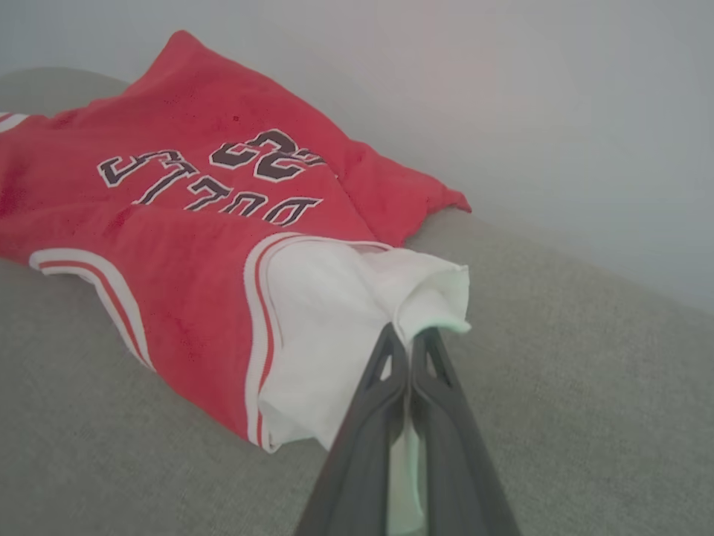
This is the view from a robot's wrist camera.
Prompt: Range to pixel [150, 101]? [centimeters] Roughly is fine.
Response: 34 centimeters

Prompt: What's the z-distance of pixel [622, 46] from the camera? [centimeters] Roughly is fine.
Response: 25 centimeters

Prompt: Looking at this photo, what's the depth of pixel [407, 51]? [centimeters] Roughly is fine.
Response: 35 centimeters

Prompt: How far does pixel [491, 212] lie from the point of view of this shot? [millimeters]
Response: 439 millimeters

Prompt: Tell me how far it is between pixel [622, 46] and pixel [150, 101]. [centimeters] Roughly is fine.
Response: 39 centimeters

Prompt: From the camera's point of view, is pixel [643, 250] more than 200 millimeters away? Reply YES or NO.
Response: YES

